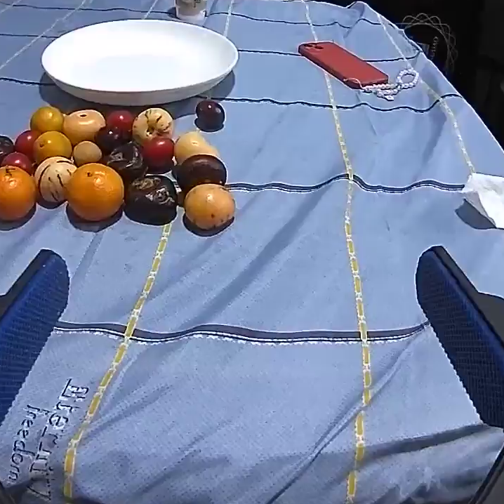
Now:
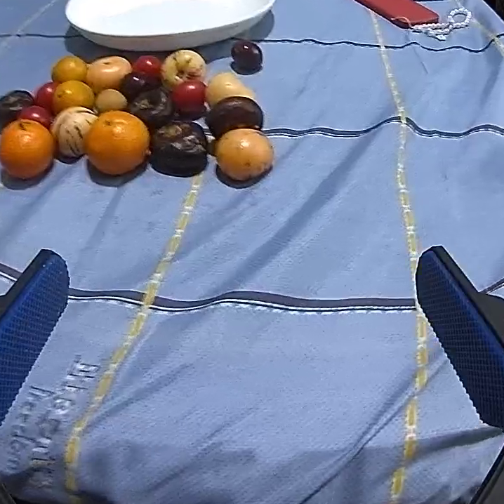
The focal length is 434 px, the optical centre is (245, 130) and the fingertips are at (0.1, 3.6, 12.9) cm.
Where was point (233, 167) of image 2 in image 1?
[200, 218]
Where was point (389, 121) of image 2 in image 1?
[339, 178]
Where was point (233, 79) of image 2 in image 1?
[199, 138]
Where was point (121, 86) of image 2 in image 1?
[97, 139]
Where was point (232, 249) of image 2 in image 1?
[201, 289]
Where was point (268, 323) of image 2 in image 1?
[235, 352]
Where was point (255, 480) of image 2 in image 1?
[231, 481]
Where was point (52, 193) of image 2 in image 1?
[36, 235]
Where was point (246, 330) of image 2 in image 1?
[217, 357]
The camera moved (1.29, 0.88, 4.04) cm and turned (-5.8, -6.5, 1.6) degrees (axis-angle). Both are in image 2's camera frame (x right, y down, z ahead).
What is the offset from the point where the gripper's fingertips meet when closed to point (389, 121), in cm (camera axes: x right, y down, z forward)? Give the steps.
Match in image 1: (339, 178)
Lens distortion: too large to triangulate
Depth ~ 33.8 cm
Right of the camera ~ 11.7 cm
Down from the camera ~ -0.7 cm
From the fingertips = (right, down, depth) - fingertips = (11.7, -0.7, 33.8) - (0.1, 3.6, 12.9) = (11.6, -4.3, 20.9) cm
Between the fingers? no
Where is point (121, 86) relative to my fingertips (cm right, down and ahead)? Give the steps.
Match in image 1: (97, 139)
Lens distortion: too large to triangulate
Depth ~ 36.3 cm
Right of the camera ~ -10.7 cm
Down from the camera ~ -3.8 cm
From the fingertips = (right, down, depth) - fingertips = (-10.7, -3.8, 36.3) - (0.1, 3.6, 12.9) = (-10.8, -7.4, 23.4) cm
Between the fingers? no
